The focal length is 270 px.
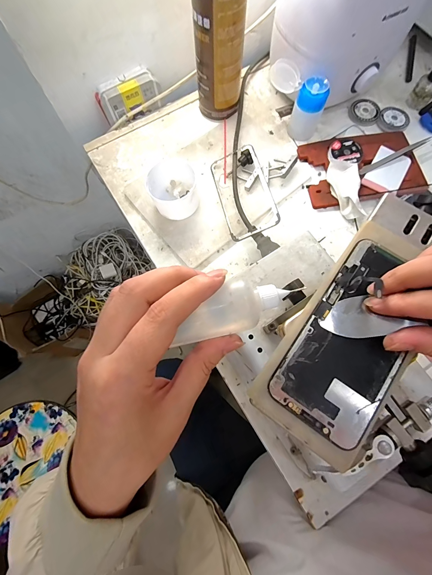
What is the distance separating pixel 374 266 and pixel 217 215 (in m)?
0.23

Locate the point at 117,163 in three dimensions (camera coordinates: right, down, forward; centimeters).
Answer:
(-15.3, -19.3, 41.9)

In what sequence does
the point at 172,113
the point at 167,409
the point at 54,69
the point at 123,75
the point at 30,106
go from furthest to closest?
the point at 30,106 → the point at 172,113 → the point at 123,75 → the point at 54,69 → the point at 167,409

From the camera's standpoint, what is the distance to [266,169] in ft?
1.30

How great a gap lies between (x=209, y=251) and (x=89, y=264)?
0.62 metres

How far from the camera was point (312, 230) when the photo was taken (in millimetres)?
389

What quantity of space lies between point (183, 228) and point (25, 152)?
45.9cm

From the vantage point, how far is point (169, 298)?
0.486 feet

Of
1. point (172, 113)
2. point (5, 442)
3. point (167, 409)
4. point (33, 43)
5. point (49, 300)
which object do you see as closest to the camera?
point (167, 409)

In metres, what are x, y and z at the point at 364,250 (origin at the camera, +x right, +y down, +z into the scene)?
(0.115, -0.029, 0.210)

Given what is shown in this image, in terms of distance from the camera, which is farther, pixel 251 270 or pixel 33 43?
pixel 33 43

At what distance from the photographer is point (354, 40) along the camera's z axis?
33.4cm

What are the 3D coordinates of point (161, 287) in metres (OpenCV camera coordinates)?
(-0.032, 0.000, 0.162)

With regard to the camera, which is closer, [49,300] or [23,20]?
[23,20]

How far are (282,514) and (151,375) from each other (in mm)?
294

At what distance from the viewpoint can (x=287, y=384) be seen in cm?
18.8

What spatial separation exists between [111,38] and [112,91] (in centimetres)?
5.8

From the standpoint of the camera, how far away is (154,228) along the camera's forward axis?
0.38 m

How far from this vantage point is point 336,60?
0.35m

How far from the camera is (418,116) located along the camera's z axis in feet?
1.42

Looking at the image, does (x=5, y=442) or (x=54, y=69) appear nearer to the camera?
(x=54, y=69)

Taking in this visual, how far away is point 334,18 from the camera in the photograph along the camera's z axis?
0.32m

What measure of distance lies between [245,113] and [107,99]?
21.2 cm
